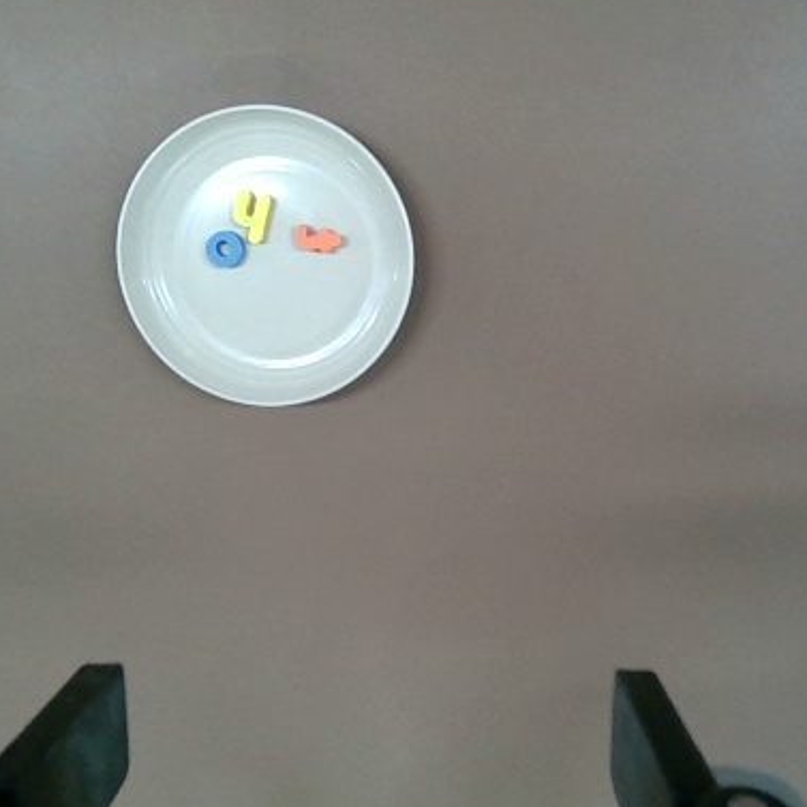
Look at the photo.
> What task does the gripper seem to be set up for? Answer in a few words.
Picking or placing small coloured pieces
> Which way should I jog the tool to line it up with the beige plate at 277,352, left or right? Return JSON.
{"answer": "left"}
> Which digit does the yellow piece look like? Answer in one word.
Four
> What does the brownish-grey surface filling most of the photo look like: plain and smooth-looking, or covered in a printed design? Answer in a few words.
Plain and smooth-looking
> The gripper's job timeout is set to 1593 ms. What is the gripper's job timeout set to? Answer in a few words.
1593 ms
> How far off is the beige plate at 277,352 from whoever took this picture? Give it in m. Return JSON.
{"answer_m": 0.582}
